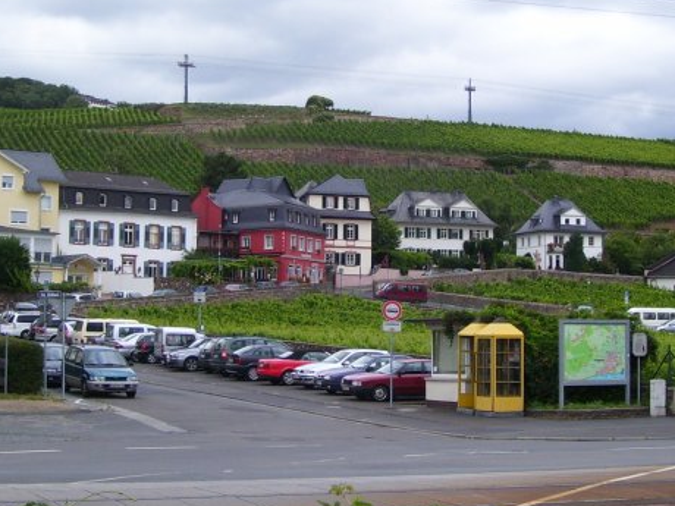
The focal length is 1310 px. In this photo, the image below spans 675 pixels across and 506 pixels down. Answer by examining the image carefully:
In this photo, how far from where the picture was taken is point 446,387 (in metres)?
40.2

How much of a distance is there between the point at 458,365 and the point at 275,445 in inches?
455

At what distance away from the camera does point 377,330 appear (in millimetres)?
65172

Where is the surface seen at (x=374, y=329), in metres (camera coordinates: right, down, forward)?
(1.91, 3.88, 67.05)

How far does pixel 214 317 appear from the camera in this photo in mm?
72896

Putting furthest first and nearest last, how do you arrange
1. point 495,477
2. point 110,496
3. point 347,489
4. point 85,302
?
point 85,302 > point 495,477 > point 110,496 > point 347,489

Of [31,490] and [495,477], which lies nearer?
[31,490]

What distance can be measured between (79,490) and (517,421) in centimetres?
2072

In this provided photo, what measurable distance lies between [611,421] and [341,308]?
41933 mm

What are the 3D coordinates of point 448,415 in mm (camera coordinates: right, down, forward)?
(3251, 4766, 38613)

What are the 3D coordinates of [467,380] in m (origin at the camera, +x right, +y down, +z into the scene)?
(3.87, 3.80, 39.21)

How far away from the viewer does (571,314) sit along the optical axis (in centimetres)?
5158

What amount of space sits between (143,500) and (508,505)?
4798 mm

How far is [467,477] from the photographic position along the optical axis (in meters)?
21.1

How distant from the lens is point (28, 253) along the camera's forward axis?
79.6m

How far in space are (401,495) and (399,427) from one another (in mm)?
17826

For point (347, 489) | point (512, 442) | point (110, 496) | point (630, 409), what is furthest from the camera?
point (630, 409)

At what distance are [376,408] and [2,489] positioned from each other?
23379 millimetres

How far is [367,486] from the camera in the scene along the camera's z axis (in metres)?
19.2

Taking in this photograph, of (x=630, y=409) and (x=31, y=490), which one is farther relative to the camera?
(x=630, y=409)

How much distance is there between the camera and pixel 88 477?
20581 mm

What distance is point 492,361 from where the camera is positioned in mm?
38095

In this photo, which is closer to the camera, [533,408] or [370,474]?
[370,474]
